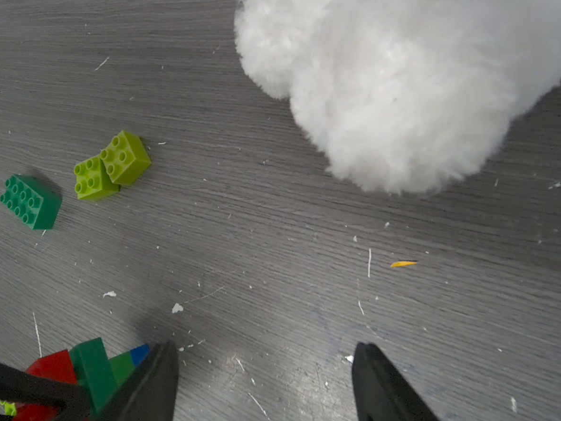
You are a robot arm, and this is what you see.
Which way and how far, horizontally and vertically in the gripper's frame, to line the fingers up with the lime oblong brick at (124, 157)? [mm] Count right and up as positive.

-129, -22

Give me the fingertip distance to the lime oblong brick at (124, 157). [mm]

232

